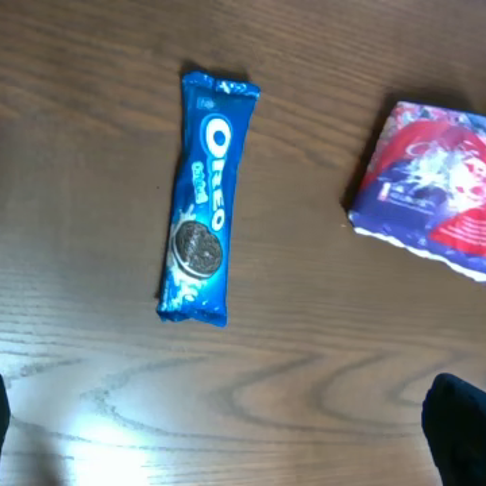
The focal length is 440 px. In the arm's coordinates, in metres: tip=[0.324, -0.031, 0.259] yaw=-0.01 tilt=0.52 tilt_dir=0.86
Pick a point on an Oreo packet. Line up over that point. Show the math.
Oreo packet: pixel (219, 100)
Where the gripper would land: (94, 263)
Gap right in the image ≈ 0.093 m
Gap up in the image ≈ 0.129 m
Image right, in the arm's axes = (cos(yaw), sin(yaw)) = (cos(-0.01), sin(-0.01)) = (1.000, -0.010)
Image up, in the arm's axes = (-sin(yaw), cos(yaw)) = (0.010, 1.000)
Move = gap right × image right + gap up × image up = 0.093 × (1.000, -0.010) + 0.129 × (0.010, 1.000) = (0.094, 0.128) m
Goal = tip + move = (0.324, -0.031) + (0.094, 0.128) = (0.418, 0.097) m
Length of the move = √(0.094² + 0.128²) = 0.159 m
Lined up before moving (within 0.02 m)? 0.159 ≥ 0.02, so no
